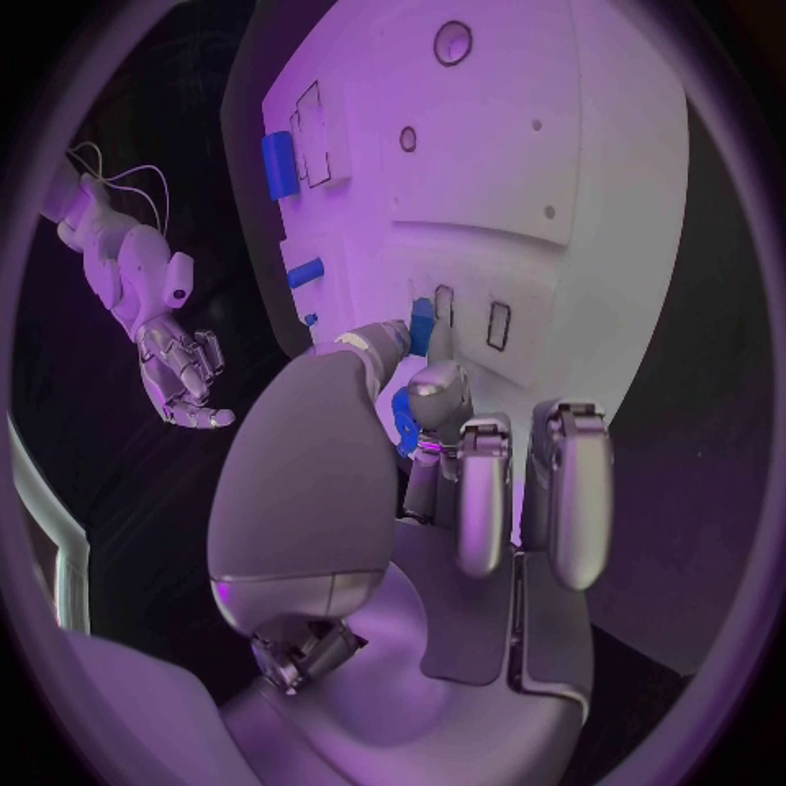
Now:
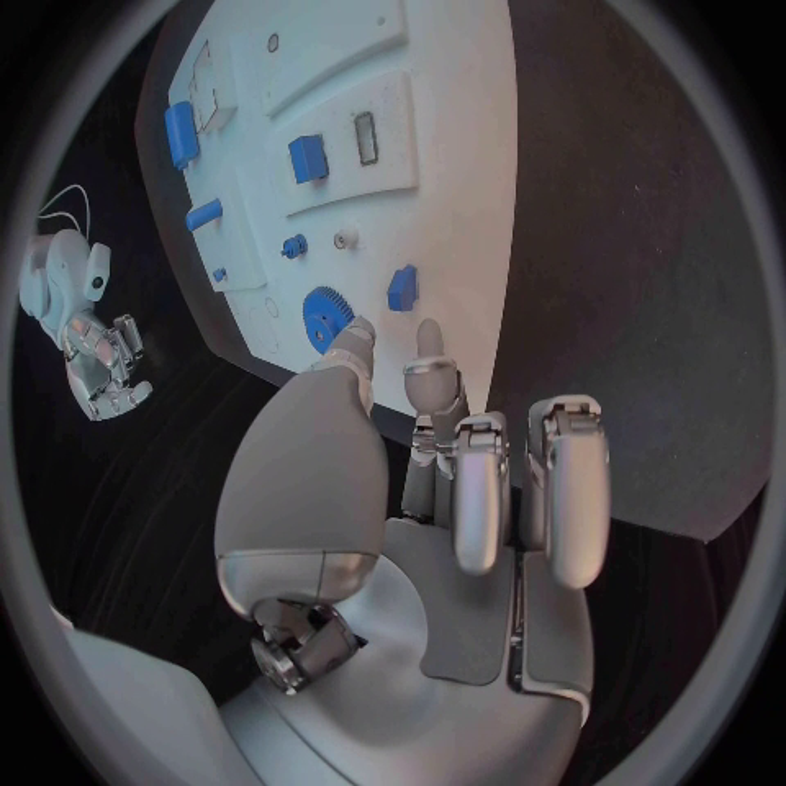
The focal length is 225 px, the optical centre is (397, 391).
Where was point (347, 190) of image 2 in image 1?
[467, 351]
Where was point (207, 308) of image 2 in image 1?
[283, 316]
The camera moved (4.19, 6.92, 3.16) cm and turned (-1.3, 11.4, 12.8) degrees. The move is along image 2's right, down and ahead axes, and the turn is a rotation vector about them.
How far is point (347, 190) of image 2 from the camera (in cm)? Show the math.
In image 1: (467, 351)
Lens distortion: too large to triangulate
Depth ≈ 11.6 cm
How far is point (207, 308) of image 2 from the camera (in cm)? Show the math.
In image 1: (283, 316)
Lens distortion: too large to triangulate
Depth ≈ 37.5 cm
